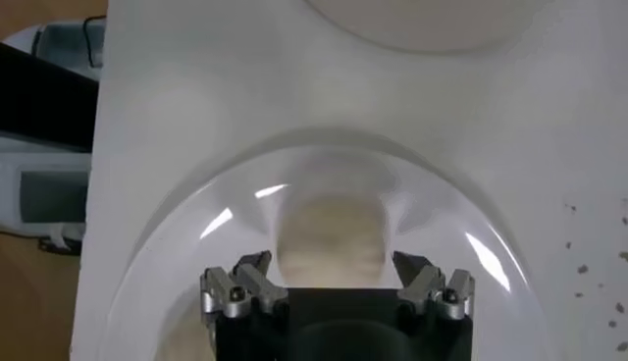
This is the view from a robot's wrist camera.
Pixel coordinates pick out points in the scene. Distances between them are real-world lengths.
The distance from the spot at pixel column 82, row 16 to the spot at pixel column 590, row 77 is 139.9 centimetres.
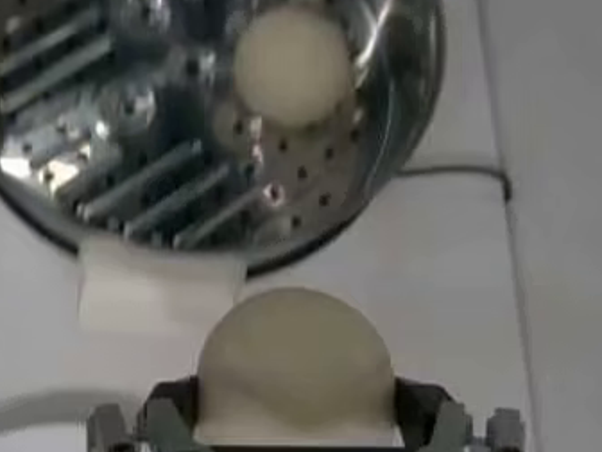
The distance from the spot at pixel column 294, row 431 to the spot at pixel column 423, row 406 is 4.7 centimetres.
